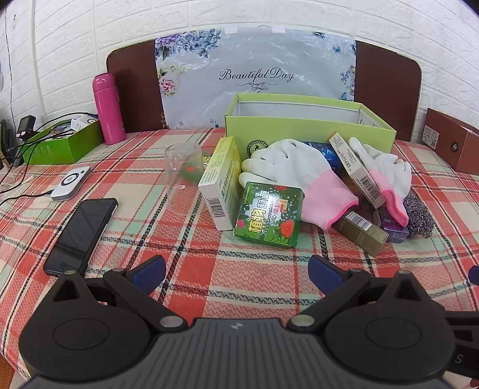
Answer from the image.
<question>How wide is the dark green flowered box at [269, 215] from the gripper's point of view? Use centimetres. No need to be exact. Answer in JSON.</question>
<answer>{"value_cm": 6}</answer>
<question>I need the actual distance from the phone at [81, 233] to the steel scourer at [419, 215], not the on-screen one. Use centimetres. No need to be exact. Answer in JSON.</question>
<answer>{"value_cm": 44}</answer>
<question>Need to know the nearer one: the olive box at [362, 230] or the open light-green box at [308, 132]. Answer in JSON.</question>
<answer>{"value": "olive box"}</answer>
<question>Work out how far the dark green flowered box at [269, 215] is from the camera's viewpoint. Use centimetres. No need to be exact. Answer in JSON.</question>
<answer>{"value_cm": 23}</answer>
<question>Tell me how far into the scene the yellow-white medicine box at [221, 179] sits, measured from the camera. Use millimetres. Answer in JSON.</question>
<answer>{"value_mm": 236}</answer>
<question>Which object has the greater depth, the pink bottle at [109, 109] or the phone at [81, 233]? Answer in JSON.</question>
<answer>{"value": "pink bottle"}</answer>
